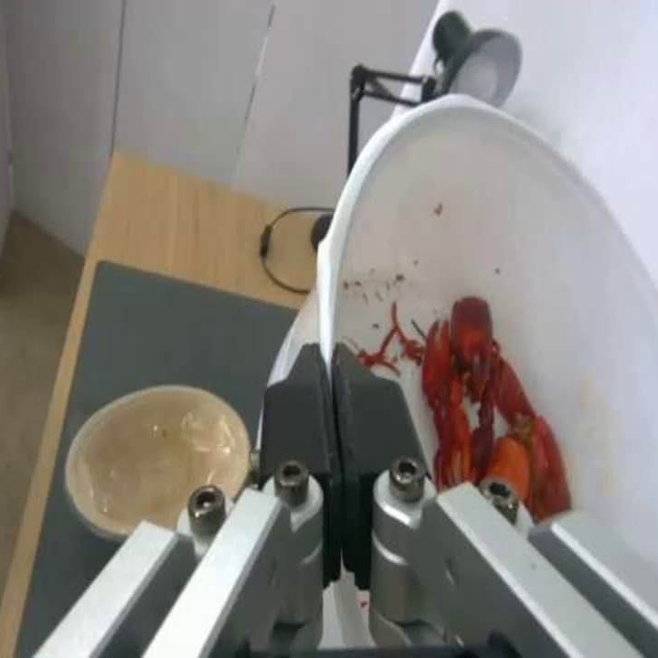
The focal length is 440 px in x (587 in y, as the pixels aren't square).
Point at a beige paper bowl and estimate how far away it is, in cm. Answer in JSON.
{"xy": [162, 441], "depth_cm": 57.2}
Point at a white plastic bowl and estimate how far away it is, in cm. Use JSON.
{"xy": [454, 190], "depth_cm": 20.6}
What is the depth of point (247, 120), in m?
1.377
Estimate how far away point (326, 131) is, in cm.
132.8
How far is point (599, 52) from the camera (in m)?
0.657
